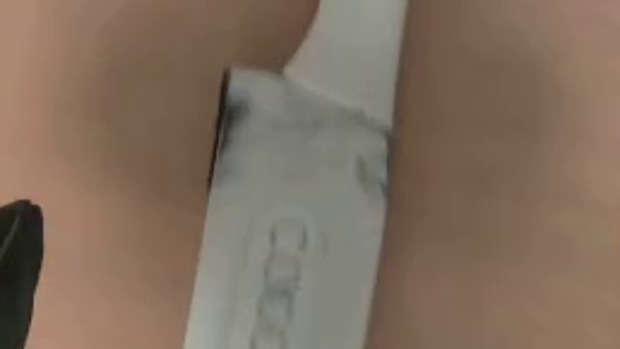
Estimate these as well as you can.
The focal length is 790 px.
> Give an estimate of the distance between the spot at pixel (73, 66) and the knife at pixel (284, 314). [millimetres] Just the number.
94
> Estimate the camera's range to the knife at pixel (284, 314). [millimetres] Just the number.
198
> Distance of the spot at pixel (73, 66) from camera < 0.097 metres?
No.
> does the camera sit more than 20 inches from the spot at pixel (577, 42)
No.
